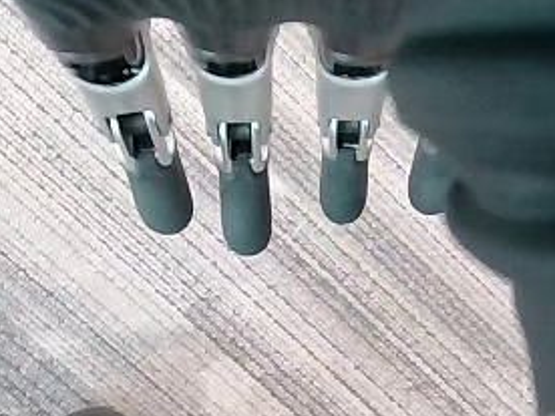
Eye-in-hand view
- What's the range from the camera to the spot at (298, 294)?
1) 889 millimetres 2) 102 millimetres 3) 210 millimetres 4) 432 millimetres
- 4)
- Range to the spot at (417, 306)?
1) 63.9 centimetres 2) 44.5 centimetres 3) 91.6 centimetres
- 2)
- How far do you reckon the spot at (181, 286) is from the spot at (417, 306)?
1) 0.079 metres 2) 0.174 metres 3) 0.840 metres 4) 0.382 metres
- 2)
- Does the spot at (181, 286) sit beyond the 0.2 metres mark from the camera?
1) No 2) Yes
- 2)
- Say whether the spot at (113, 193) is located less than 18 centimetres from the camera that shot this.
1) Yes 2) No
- 2)
